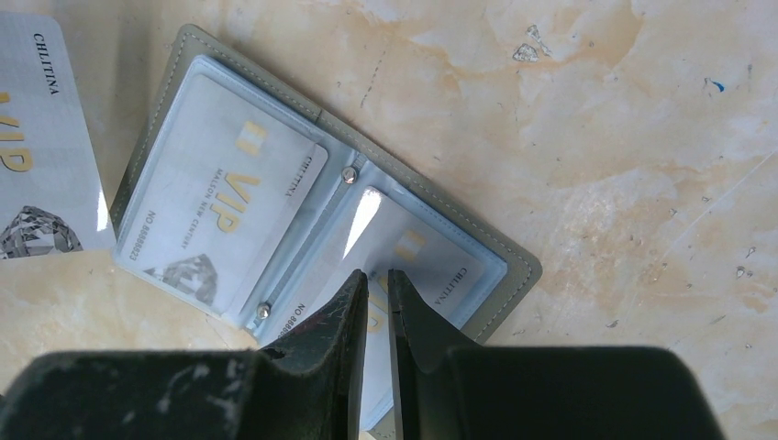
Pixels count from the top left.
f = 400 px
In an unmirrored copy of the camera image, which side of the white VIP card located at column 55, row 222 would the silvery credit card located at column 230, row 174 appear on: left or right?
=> right
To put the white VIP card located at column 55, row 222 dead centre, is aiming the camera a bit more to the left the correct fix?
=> yes
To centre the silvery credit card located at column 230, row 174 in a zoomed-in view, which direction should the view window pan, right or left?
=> left
